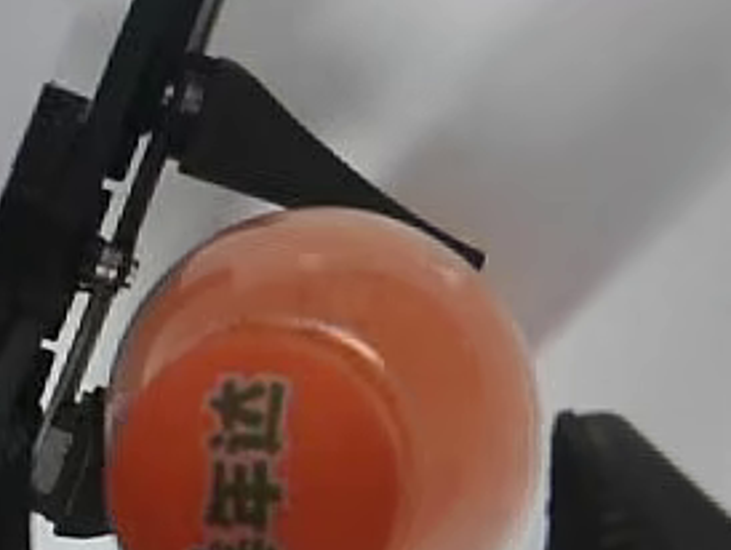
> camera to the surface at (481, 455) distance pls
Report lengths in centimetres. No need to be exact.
roughly 15 centimetres
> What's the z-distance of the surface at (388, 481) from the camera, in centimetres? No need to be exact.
roughly 12 centimetres
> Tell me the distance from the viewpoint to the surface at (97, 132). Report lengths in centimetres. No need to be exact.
roughly 25 centimetres
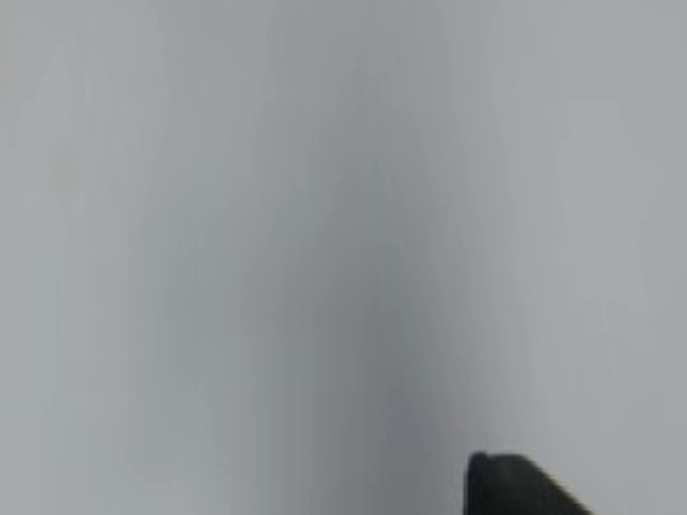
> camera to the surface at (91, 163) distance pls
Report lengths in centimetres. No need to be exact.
roughly 38 centimetres
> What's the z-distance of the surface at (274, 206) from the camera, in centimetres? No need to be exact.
roughly 39 centimetres
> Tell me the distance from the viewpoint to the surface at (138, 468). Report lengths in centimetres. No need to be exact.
roughly 37 centimetres
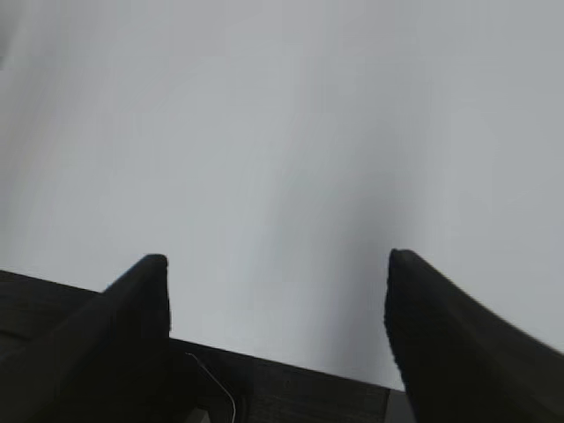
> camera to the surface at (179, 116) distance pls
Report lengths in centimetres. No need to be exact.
roughly 45 centimetres
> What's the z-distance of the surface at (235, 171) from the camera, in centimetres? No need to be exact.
roughly 44 centimetres
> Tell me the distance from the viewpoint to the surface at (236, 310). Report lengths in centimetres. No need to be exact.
roughly 41 centimetres
